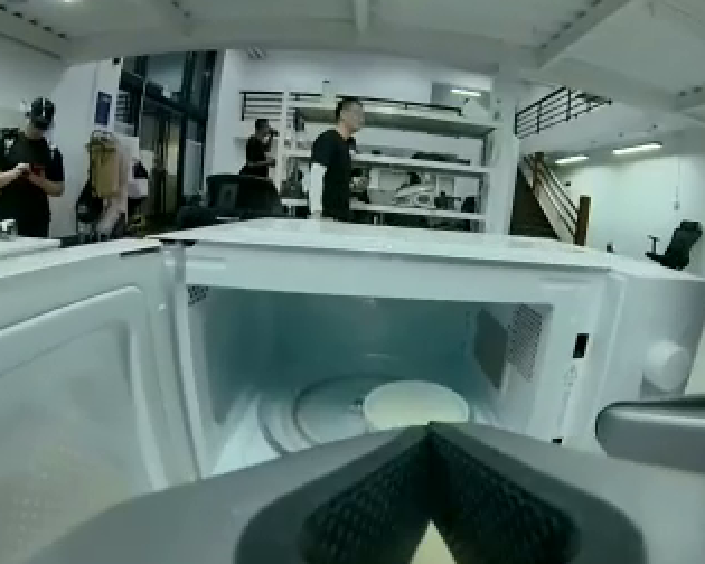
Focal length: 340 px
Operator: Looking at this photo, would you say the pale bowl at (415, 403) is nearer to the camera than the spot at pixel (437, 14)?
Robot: yes
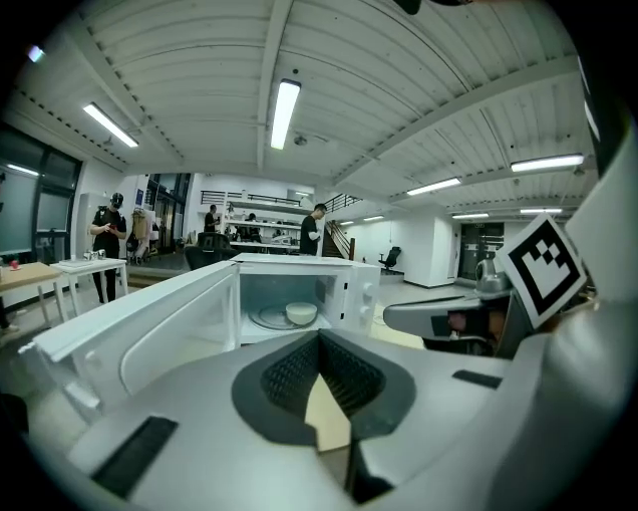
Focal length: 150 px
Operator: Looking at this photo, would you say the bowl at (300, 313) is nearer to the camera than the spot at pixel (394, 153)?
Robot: yes
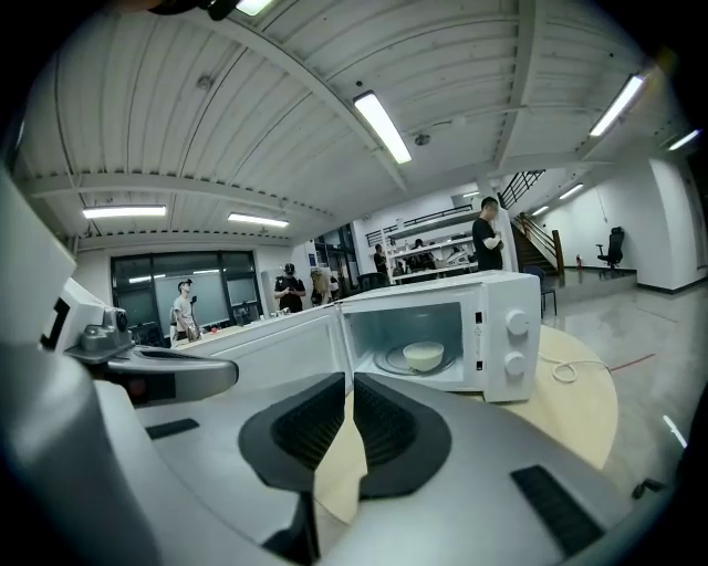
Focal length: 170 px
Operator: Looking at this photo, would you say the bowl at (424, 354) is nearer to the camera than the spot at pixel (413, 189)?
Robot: yes
